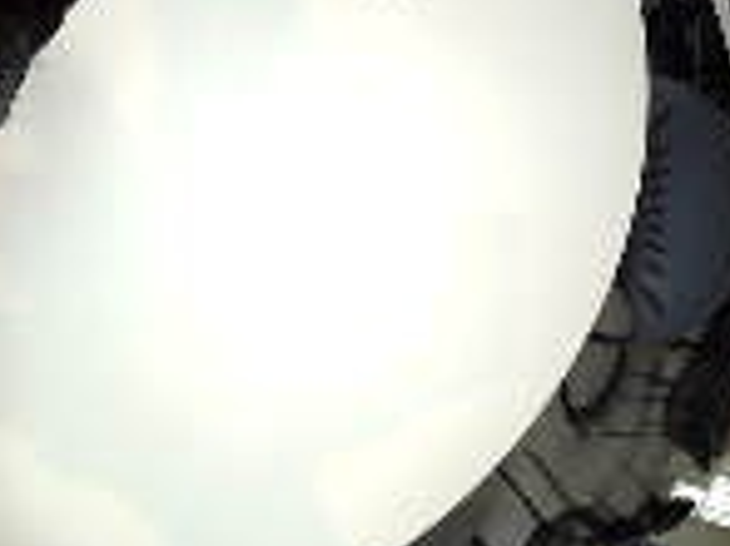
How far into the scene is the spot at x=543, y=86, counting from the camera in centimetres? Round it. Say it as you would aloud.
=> Seventeen centimetres.
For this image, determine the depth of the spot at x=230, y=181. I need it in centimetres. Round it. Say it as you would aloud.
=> Eleven centimetres.
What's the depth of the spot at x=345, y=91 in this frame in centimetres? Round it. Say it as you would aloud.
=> Twelve centimetres.
